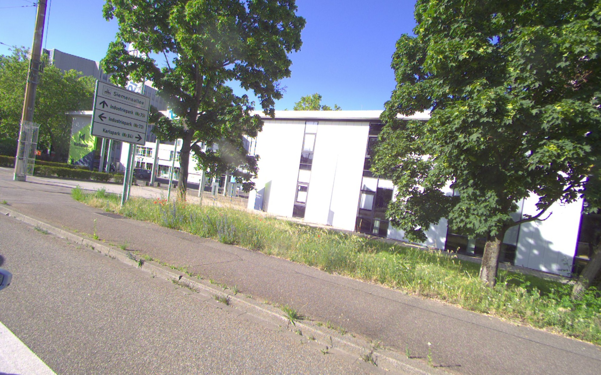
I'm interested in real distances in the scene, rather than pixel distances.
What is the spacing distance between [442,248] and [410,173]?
40.4 ft

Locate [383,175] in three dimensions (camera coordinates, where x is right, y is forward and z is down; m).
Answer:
(2.41, 9.12, -0.59)

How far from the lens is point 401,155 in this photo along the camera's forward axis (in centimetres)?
962

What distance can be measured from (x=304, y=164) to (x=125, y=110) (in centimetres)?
1999

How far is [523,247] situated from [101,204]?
20.8 metres

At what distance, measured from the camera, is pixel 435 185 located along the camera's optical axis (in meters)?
8.28

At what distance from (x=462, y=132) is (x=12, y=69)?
57.6 meters

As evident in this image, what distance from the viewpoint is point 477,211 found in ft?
20.3

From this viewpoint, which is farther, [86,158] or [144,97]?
[86,158]

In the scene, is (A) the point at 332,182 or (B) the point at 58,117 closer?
(A) the point at 332,182

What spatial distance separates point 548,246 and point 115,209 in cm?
2078

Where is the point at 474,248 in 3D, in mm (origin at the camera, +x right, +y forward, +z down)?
(10698, 19141, 3120)

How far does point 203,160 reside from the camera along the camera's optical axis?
15254 mm

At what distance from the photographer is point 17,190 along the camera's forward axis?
14.2 m

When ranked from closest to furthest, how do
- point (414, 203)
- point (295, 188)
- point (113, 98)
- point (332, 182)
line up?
point (414, 203) < point (113, 98) < point (332, 182) < point (295, 188)

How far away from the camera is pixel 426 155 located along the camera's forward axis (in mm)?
11256

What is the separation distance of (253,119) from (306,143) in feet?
40.7

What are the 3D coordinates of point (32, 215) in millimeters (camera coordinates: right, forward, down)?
(-7032, 8064, 490)

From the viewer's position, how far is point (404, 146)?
9.26m

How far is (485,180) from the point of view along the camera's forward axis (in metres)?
6.06

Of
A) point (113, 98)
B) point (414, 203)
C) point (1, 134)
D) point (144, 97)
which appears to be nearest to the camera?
point (414, 203)

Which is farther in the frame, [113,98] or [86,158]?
[86,158]

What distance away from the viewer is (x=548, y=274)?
1580cm
